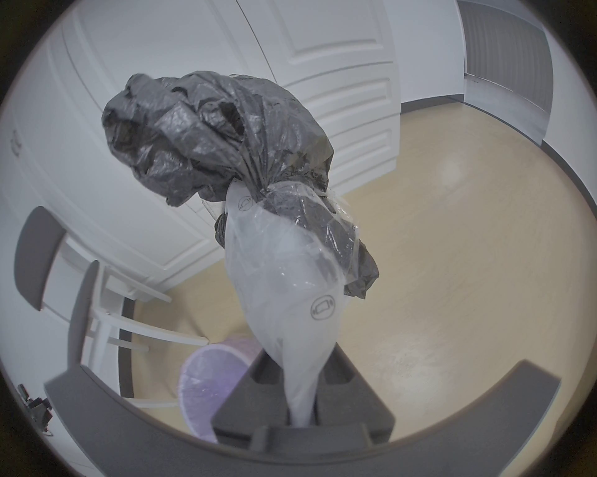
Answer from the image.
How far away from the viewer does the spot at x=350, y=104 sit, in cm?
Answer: Depth: 38.1cm.
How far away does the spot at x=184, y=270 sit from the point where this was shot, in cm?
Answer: The depth is 66.5cm.
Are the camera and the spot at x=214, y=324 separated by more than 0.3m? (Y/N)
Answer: Y
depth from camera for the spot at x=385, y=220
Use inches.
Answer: About 21.0in.
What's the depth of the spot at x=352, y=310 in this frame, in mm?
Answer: It's roughly 418mm from the lens.
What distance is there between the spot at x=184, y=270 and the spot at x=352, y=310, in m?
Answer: About 0.740m, straight-line.
